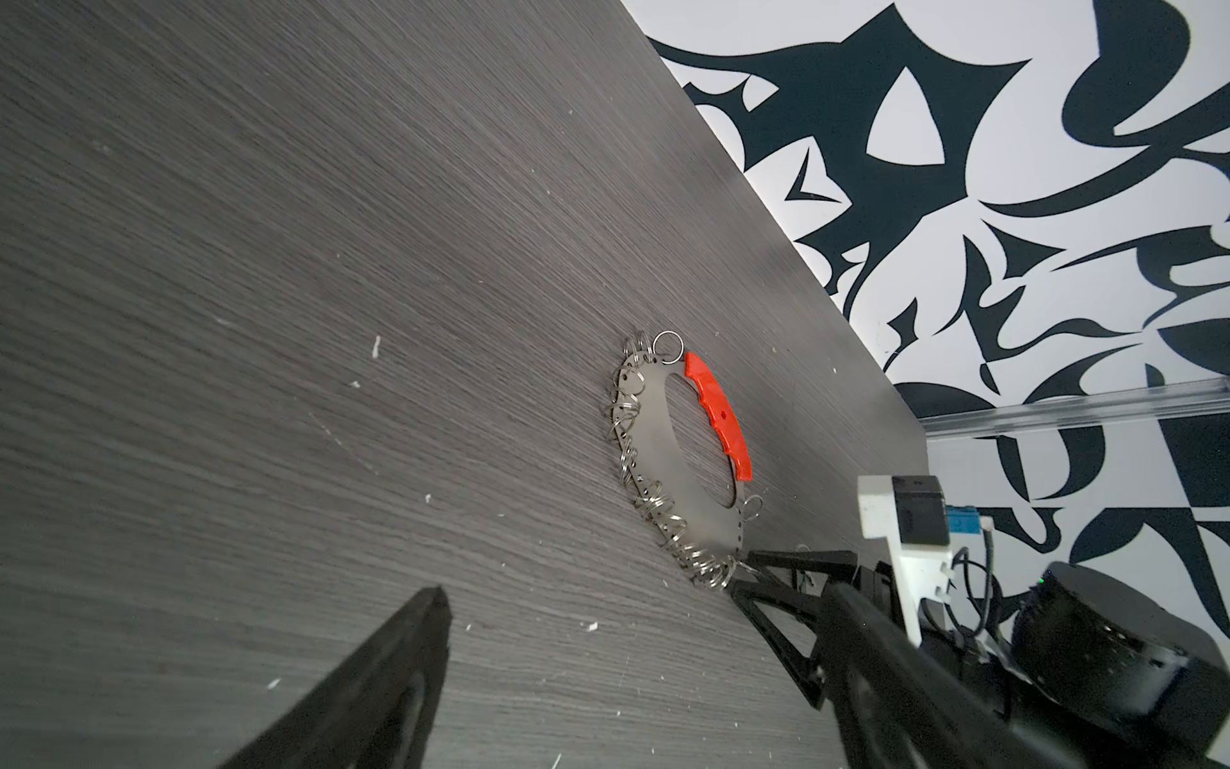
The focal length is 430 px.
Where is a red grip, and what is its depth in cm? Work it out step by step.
Position in the image: (698, 372)
Endpoints: (689, 351), (751, 480)
Size in the image = √((751 − 689)² + (480 − 351)²) = 143 px
Physical size ≈ 11.9 cm
Depth = focal length × physical size / size in the image = 430 × 11.9 / 143 = 35.8 cm
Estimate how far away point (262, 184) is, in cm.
17.6
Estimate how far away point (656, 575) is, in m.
0.28
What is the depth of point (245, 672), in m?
0.14
